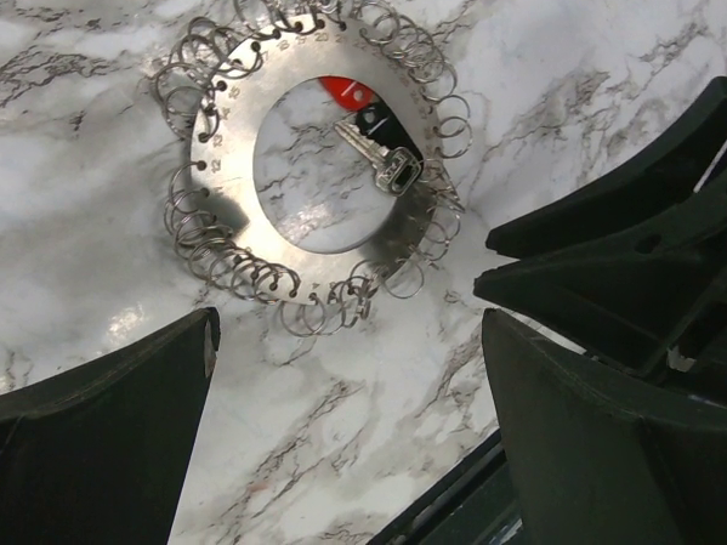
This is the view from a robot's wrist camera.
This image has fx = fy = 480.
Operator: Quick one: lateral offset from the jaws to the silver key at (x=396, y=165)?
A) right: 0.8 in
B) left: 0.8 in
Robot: A)
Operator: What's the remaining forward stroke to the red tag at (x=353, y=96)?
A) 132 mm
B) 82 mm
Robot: A)
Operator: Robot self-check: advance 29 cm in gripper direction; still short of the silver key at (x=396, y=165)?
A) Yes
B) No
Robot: B)
